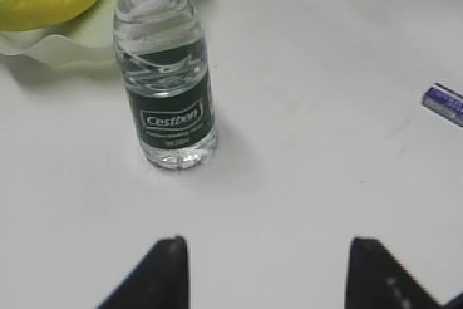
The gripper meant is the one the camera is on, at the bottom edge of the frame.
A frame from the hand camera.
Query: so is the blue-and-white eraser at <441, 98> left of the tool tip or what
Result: No.
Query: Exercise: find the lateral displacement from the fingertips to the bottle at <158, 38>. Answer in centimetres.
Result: 6 centimetres left.
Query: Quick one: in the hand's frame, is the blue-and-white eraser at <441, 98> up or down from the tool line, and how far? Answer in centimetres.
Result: 8 centimetres down.
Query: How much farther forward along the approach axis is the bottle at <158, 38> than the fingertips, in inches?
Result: About 10 inches.
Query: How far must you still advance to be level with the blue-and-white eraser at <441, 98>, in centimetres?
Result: About 35 centimetres.
